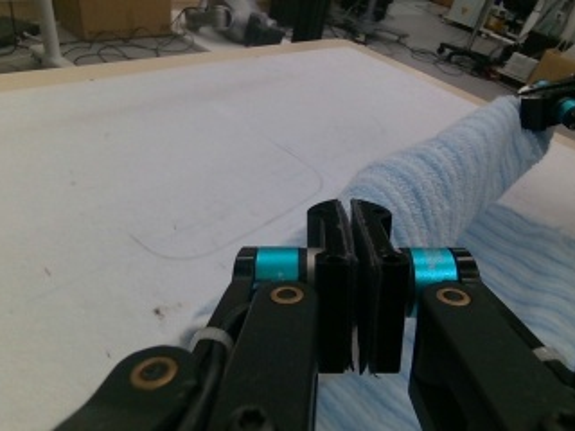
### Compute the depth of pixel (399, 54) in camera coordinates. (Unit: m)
3.086 m

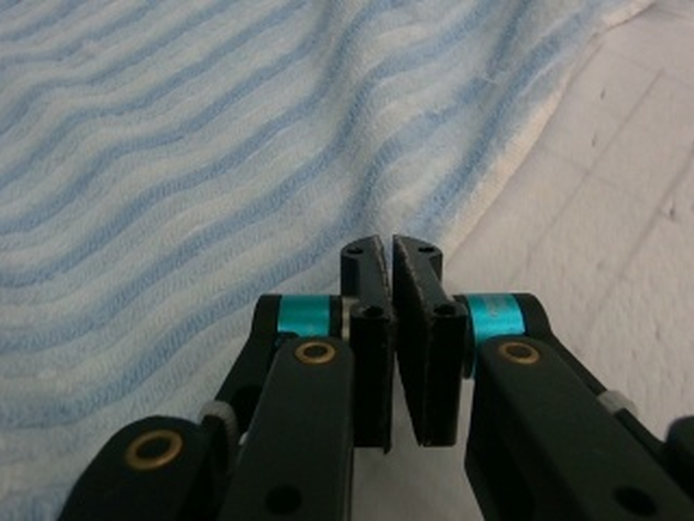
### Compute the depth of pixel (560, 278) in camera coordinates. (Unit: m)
0.116 m

